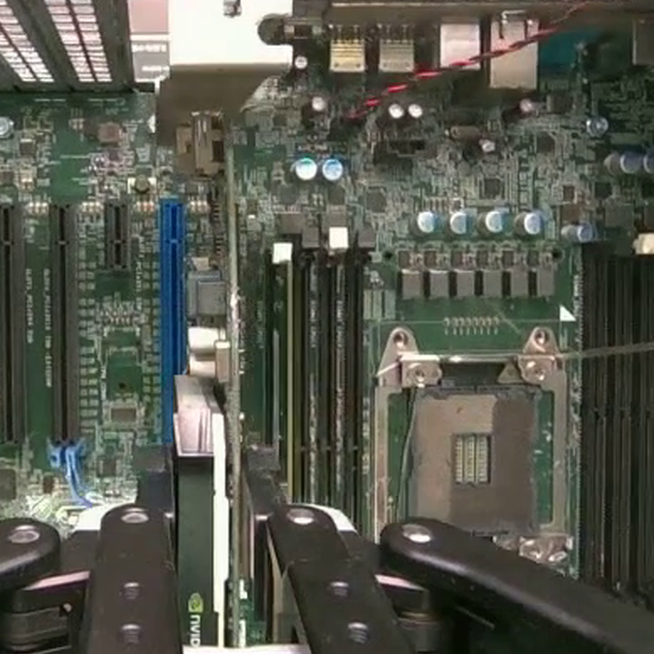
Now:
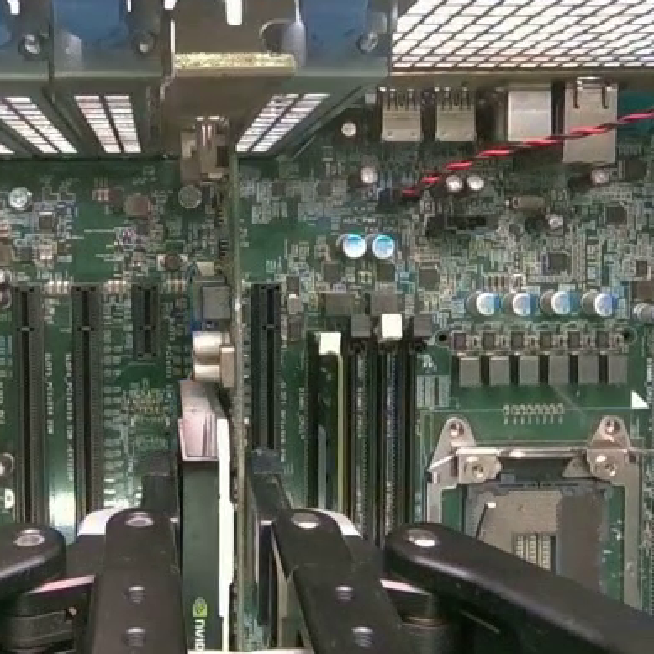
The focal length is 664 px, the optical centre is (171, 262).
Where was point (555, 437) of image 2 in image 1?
[491, 347]
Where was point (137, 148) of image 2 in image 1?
[106, 74]
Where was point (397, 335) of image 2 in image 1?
[343, 246]
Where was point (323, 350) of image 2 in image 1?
[276, 259]
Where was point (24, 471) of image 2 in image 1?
[6, 378]
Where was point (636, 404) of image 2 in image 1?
[564, 317]
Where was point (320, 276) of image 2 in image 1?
[276, 199]
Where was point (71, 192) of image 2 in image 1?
[49, 121]
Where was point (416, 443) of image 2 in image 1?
[364, 351]
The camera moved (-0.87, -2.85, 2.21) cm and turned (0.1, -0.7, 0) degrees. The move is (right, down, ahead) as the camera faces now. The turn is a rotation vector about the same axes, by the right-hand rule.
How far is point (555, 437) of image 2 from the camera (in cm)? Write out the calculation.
Match in image 1: (491, 347)
Lens distortion: small
With the camera's turn undone = (491, 347) rotated by (-0.1, 0.7, 0) degrees = (501, 349)
Disparity in y = 349 − 437 = -88 px
Pixels from centre = 349 − 262 = 87 px
Depth = (focal length × move down − pixels from centre × move ahead) ÷ disparity = (664 × (-2.85) − 87 × 2.21) ÷ (-88) = (-1892.4 − 192.27) ÷ (-88) = -2084.67 ÷ (-88) = 23.7 cm
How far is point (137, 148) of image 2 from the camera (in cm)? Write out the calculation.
Match in image 1: (106, 74)
Lens distortion: small
With the camera's turn undone = (106, 74) rotated by (-0.1, 0.7, 0) degrees = (114, 75)
Disparity in y = 75 − 148 = -73 px
Pixels from centre = 75 − 262 = -187 px
Depth = (focal length × move down − pixels from centre × move ahead) ÷ disparity = (664 × (-2.85) − (-187) × 2.21) ÷ (-73) = (-1892.4 − (-413.27)) ÷ (-73) = -1479.13 ÷ (-73) = 20.3 cm
